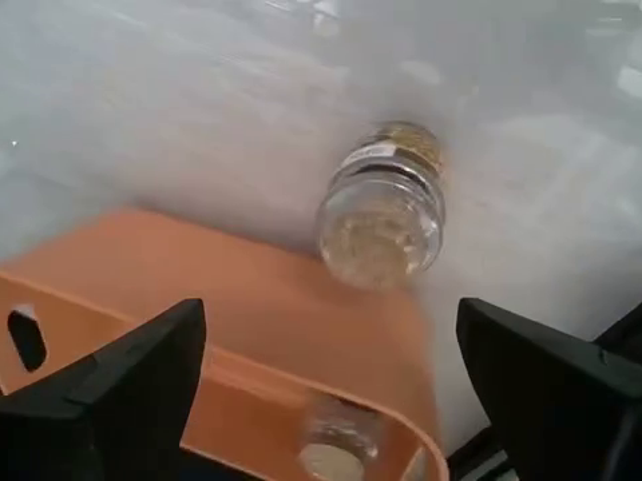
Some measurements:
What's the spacing between the jaw tips and the jar @ [380, 218]? Round it.
=> 3cm
How far are the tips of the gripper jaws from the orange tray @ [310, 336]? Round it.
=> 6cm
